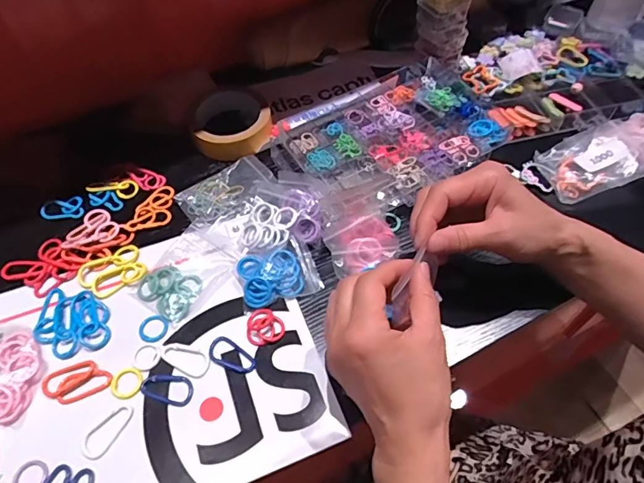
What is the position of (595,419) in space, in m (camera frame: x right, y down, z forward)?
(0.641, 0.418, 1.070)

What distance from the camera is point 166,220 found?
0.480m

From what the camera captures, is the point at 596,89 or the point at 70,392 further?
the point at 596,89

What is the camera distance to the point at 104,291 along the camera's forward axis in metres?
0.433

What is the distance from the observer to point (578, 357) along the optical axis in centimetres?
108.9

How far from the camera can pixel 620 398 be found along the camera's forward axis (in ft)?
3.561

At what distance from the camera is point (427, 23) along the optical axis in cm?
51.2

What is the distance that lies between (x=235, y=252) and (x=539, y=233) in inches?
10.74

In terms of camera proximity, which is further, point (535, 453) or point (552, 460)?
point (535, 453)

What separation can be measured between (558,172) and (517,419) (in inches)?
33.45

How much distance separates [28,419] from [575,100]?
25.88 inches

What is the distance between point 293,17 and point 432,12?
184 mm

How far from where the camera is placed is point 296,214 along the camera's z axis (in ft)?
1.471

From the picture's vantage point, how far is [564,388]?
1.111m

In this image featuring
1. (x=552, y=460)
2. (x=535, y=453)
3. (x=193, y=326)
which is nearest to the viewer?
(x=193, y=326)

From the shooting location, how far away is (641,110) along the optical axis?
0.533 metres

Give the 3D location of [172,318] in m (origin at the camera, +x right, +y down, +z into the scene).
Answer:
(-0.137, 0.070, 0.417)

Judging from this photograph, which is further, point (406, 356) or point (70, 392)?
point (70, 392)

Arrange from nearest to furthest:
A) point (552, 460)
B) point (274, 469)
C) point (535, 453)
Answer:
1. point (274, 469)
2. point (552, 460)
3. point (535, 453)

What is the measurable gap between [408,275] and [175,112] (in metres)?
0.393

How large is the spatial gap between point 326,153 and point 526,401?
3.103 ft

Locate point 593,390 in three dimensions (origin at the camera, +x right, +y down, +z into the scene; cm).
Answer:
(65.9, 36.2, 110.7)

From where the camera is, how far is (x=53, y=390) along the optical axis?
38.2 centimetres
